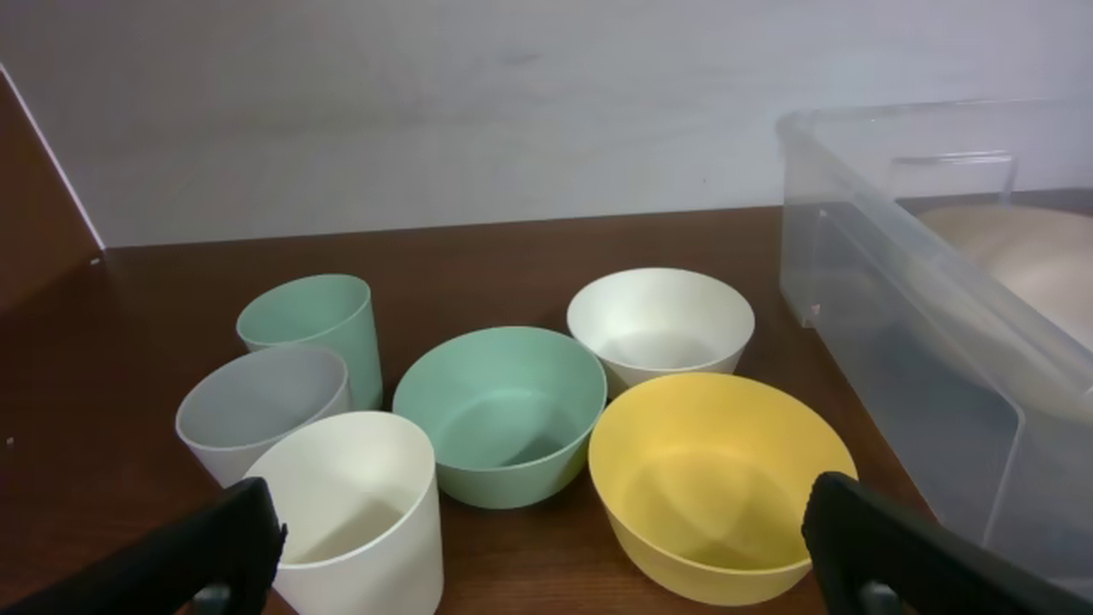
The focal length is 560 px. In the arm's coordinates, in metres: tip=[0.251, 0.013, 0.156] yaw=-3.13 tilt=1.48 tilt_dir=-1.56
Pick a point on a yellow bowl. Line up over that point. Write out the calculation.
Yellow bowl: at (711, 451)
Where the gripper would land: below the picture
Error right in the picture ~ 0.082 m
Error up in the picture ~ 0.162 m
Picture right, in the arm's axes = (cos(yaw), sin(yaw)) = (cos(-3.13), sin(-3.13)) = (-1.000, -0.012)
Picture up, in the arm's axes = (-sin(yaw), cos(yaw)) = (0.012, -1.000)
Move = error right * picture right + error up * picture up = 0.082 * (-1.000, -0.012) + 0.162 * (0.012, -1.000) = (-0.080, -0.163) m
Goal = tip + move = (0.251, 0.013) + (-0.080, -0.163) = (0.171, -0.150) m
Distance to move = sqrt((-0.080)**2 + (-0.163)**2) = 0.182 m
Lined up to begin with (within 0.02 m)? 0.182 >= 0.02, so no
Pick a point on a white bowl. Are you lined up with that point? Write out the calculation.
White bowl: at (661, 322)
Where the gripper would land: below the picture
Error right in the picture ~ 0.075 m
Error up in the picture ~ 0.286 m
Picture right, in the arm's axes = (cos(yaw), sin(yaw)) = (cos(-3.13), sin(-3.13)) = (-1.000, -0.012)
Picture up, in the arm's axes = (-sin(yaw), cos(yaw)) = (0.012, -1.000)
Move = error right * picture right + error up * picture up = 0.075 * (-1.000, -0.012) + 0.286 * (0.012, -1.000) = (-0.072, -0.287) m
Goal = tip + move = (0.251, 0.013) + (-0.072, -0.287) = (0.179, -0.274) m
Distance to move = sqrt((-0.072)**2 + (-0.287)**2) = 0.296 m
Lined up (within 0.02 m)? 0.296 >= 0.02, so no
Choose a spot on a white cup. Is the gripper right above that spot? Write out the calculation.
White cup: at (279, 386)
Where the gripper would land: below the picture
Error right in the picture ~ -0.152 m
Error up in the picture ~ 0.169 m
Picture right, in the arm's axes = (cos(yaw), sin(yaw)) = (cos(-3.13), sin(-3.13)) = (-1.000, -0.012)
Picture up, in the arm's axes = (-sin(yaw), cos(yaw)) = (0.012, -1.000)
Move = error right * picture right + error up * picture up = -0.152 * (-1.000, -0.012) + 0.169 * (0.012, -1.000) = (0.154, -0.167) m
Goal = tip + move = (0.251, 0.013) + (0.154, -0.167) = (0.405, -0.154) m
Distance to move = sqrt(0.154**2 + (-0.167)**2) = 0.227 m
Lined up (within 0.02 m)? 0.227 >= 0.02, so no
